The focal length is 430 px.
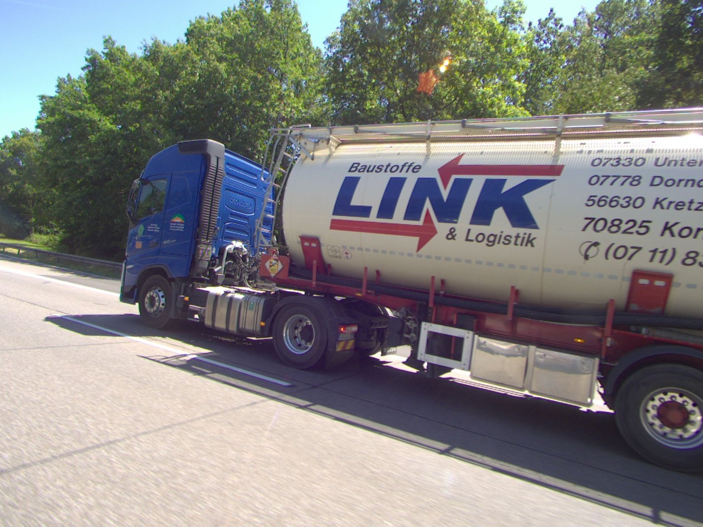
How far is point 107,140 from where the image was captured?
30507mm

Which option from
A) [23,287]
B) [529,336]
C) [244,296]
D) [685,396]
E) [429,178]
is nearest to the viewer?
[685,396]

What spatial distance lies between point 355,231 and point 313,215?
121cm

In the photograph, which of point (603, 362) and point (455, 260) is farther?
point (455, 260)

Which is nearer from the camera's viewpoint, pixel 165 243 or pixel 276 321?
pixel 276 321

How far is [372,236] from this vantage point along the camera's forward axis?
642 cm

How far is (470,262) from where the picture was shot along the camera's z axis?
580 cm

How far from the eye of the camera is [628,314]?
5.27m

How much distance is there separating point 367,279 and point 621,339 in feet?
11.2

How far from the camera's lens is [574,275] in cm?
523

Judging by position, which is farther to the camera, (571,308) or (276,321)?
(276,321)

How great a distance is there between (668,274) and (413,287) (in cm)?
308

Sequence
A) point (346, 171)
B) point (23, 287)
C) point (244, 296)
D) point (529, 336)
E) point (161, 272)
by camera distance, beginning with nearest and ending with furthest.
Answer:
point (529, 336) → point (346, 171) → point (244, 296) → point (161, 272) → point (23, 287)

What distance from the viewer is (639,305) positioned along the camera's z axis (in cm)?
511

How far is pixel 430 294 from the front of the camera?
6.09 m

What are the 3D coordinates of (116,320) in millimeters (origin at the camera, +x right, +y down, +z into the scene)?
(-4956, 1163, 8906)

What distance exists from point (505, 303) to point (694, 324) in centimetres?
194

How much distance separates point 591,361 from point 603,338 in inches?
21.4

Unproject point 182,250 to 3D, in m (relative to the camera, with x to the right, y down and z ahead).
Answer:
(-3.27, -0.24, 8.24)

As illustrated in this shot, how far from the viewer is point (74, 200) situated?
28.4 m

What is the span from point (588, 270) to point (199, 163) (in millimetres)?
6767

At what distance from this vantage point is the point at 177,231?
26.9 ft

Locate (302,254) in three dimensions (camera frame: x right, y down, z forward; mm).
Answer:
(-867, -162, 7618)
